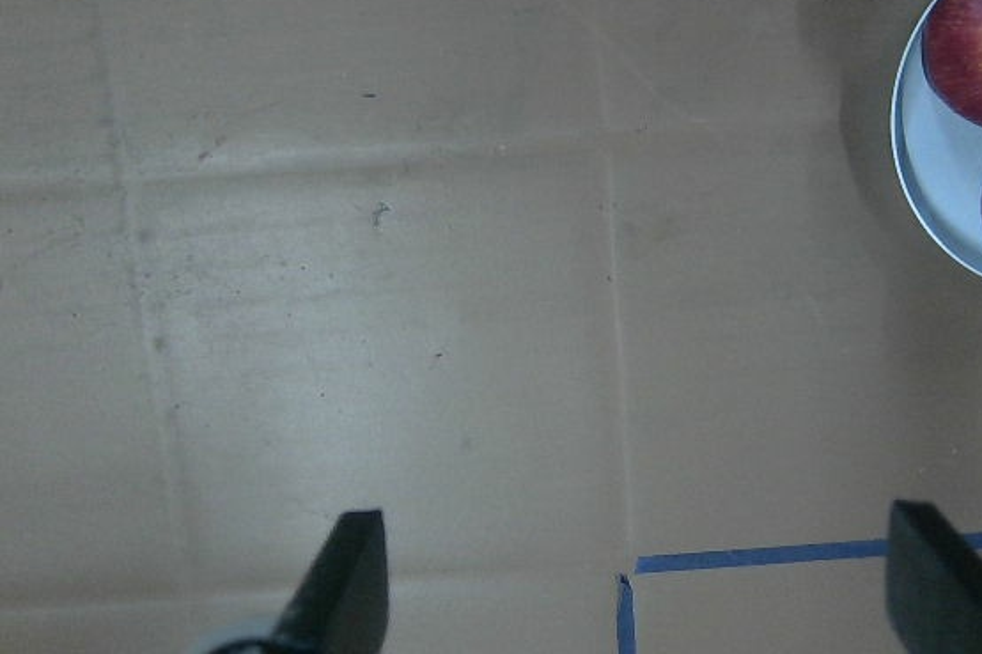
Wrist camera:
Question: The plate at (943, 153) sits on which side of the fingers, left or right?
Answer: That's right.

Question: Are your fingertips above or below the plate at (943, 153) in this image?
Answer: In the image, the fingertips are below the plate at (943, 153).

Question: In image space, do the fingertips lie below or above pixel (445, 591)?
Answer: In the image, the fingertips are above pixel (445, 591).

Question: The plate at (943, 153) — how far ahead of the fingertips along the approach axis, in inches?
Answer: The plate at (943, 153): 10.6 in.

